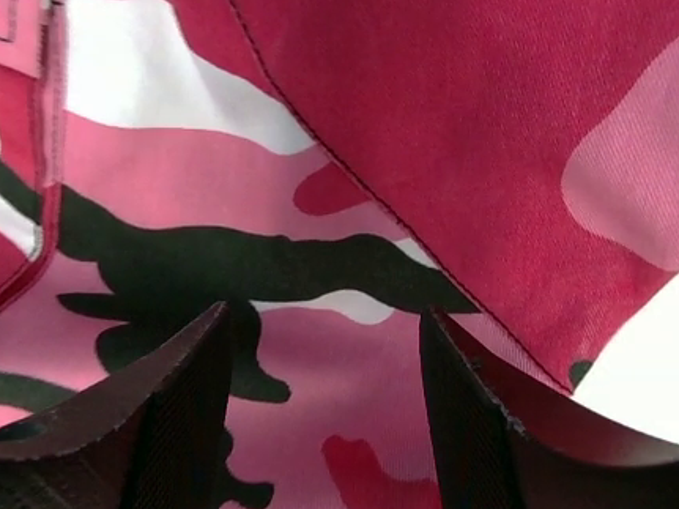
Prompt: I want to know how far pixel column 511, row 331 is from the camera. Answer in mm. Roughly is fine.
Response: roughly 162mm

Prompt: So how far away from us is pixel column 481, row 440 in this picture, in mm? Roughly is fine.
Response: roughly 86mm

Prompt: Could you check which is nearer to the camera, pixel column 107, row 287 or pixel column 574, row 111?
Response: pixel column 574, row 111

